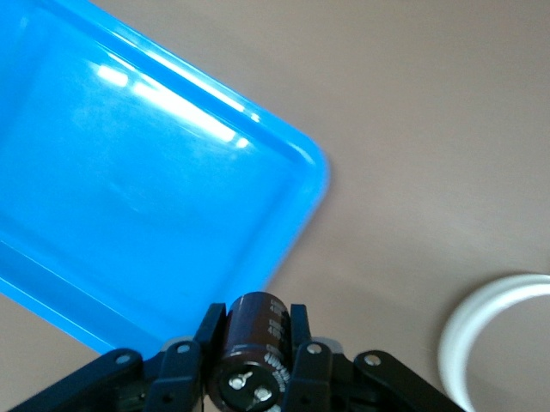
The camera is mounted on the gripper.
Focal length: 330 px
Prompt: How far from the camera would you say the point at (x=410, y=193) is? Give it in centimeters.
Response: 30.1

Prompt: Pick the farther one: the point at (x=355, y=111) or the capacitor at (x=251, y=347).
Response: point at (x=355, y=111)

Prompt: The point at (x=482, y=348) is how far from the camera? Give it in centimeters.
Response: 31.3

